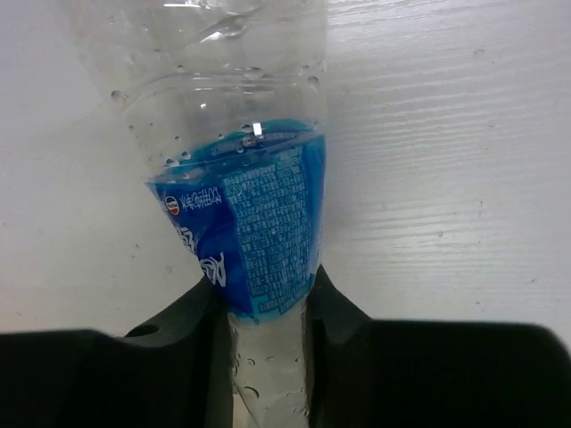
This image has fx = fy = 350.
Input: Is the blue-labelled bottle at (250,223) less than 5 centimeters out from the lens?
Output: no
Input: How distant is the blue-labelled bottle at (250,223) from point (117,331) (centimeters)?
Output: 14.9 centimeters
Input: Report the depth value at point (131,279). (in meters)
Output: 0.178 meters
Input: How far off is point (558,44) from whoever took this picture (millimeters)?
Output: 118 millimeters
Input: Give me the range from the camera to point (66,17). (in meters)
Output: 0.129 meters
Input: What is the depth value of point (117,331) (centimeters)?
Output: 19.3 centimeters
